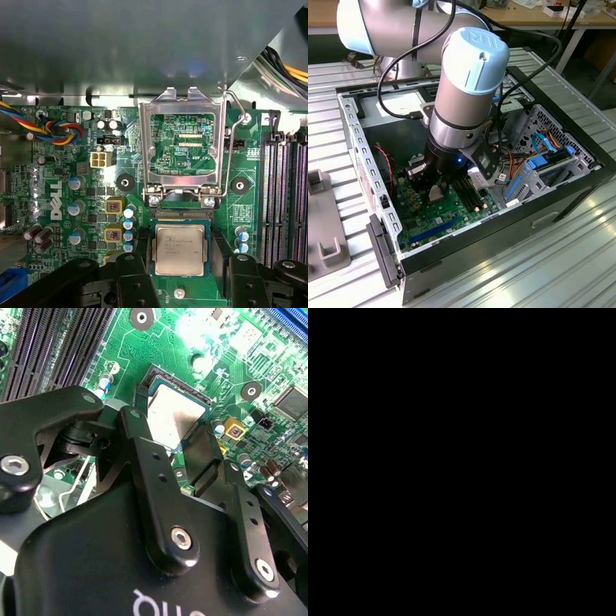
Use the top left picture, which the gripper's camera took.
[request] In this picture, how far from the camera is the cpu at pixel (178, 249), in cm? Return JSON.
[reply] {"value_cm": 15.5}
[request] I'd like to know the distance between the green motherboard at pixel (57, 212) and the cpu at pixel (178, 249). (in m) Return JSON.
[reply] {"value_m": 0.084}
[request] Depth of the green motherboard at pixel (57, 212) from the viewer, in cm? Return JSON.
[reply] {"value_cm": 17.3}
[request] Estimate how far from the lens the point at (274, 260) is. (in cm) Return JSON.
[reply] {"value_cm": 15.8}
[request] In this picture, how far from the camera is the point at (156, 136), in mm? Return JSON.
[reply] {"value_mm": 166}
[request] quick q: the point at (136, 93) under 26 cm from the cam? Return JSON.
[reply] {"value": true}
